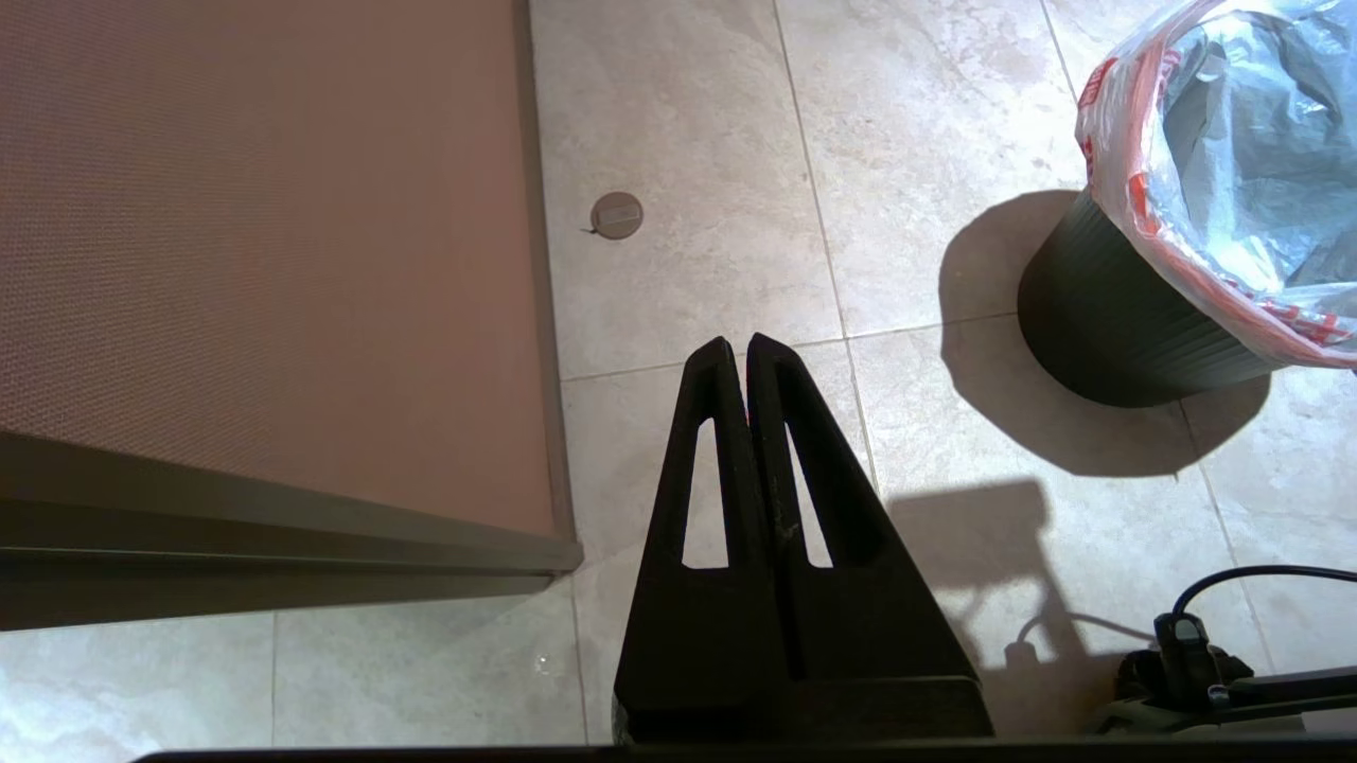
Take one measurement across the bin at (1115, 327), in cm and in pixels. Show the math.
Real size ≈ 17.7 cm
Opposite edges: (1036, 254), (1188, 395)
Apparent size = √((1188 - 1036)² + (395 - 254)²) = 207 px
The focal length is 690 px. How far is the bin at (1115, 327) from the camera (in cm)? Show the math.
Distance from the camera = focal length · real size / apparent size = 690 · 17.7 / 207 = 59.0 cm
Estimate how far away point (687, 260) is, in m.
0.760
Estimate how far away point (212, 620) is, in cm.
67.0
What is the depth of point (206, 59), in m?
0.224
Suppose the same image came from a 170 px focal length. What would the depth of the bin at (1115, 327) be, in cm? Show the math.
Distance from the camera = focal length · real size / apparent size = 170 · 17.7 / 207 = 14.5 cm
